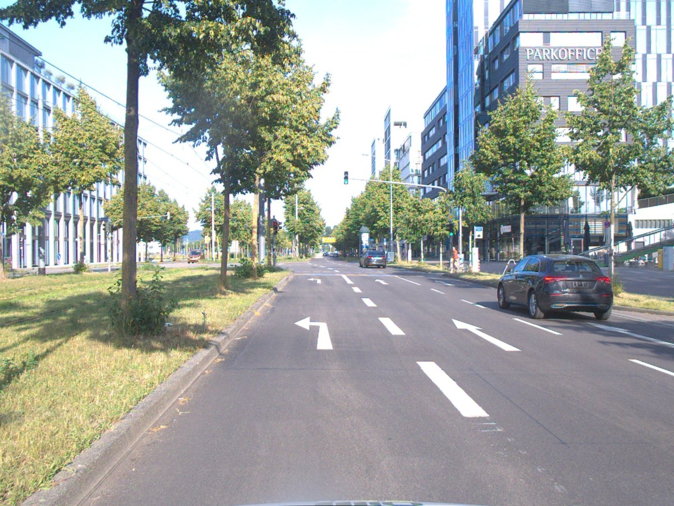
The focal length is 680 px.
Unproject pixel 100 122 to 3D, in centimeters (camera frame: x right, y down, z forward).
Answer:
(-1323, -693, 3795)

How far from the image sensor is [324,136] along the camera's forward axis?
31.2 m

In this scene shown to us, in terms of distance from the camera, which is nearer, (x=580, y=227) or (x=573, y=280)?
(x=573, y=280)

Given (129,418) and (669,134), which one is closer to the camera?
(129,418)

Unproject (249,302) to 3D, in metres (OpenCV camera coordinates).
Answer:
(-2.07, 1.13, 16.06)

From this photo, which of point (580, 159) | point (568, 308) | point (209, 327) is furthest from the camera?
point (580, 159)

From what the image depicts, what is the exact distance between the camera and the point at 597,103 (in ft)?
70.0

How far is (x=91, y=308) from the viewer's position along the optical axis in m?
16.4

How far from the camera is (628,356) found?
1006 cm

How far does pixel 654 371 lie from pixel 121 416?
22.3 ft

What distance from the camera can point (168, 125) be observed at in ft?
67.3

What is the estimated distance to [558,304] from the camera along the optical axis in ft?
48.4

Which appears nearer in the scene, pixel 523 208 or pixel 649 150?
pixel 649 150

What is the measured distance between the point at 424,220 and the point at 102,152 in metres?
28.6

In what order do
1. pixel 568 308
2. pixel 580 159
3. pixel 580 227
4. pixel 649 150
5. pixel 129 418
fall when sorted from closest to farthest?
1. pixel 129 418
2. pixel 568 308
3. pixel 580 159
4. pixel 649 150
5. pixel 580 227

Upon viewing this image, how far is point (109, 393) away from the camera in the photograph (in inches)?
249

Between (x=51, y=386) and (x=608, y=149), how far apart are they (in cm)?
1821

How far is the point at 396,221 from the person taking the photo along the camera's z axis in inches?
2943

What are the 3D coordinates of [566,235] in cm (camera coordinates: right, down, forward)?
(2369, -177, 7035)

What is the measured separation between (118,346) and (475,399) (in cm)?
493

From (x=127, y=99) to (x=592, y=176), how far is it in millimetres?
15544

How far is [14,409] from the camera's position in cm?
578

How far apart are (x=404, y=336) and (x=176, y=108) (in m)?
11.8
